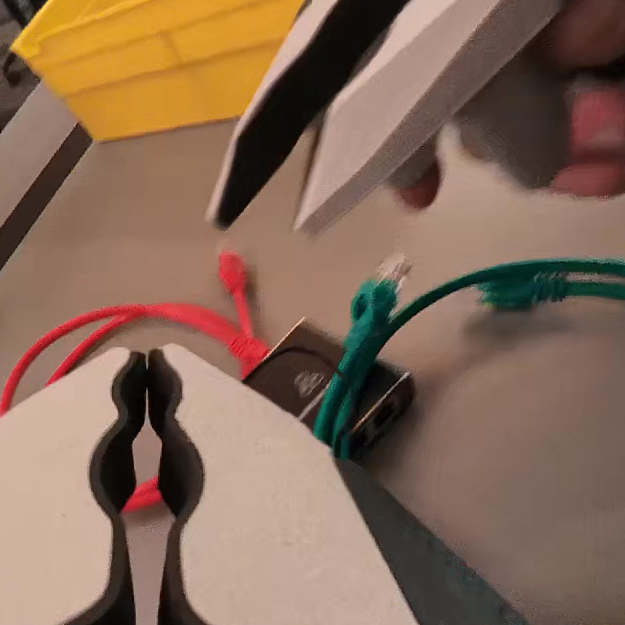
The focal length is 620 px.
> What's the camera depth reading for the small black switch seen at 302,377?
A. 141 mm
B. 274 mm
B
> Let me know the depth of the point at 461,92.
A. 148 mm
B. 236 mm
A
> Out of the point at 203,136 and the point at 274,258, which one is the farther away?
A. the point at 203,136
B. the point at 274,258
A
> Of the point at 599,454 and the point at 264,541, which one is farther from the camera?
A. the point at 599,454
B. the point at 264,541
A
